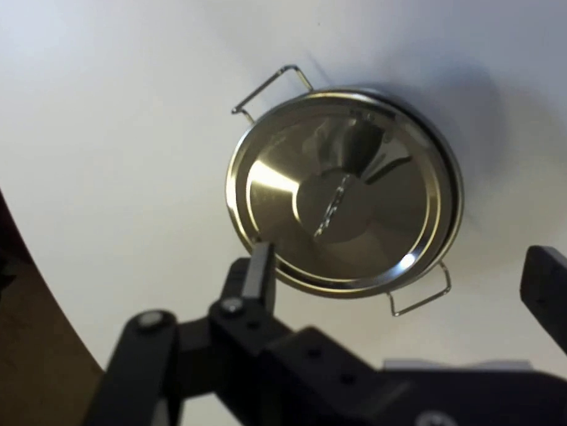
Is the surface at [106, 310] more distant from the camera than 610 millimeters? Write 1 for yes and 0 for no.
0
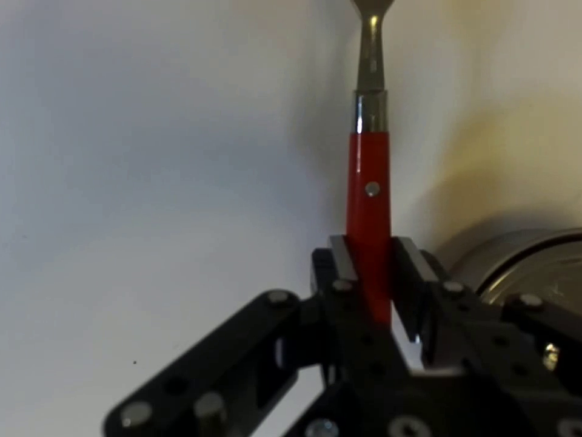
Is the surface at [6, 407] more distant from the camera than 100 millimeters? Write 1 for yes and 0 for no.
1
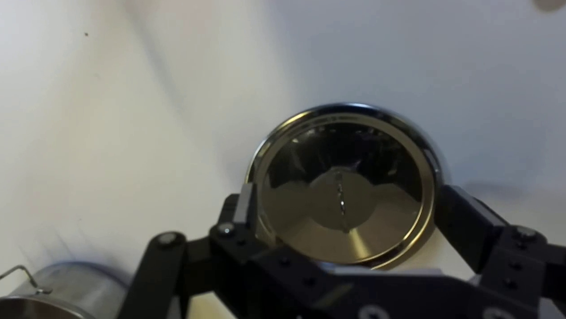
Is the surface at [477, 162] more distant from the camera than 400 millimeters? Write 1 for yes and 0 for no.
0
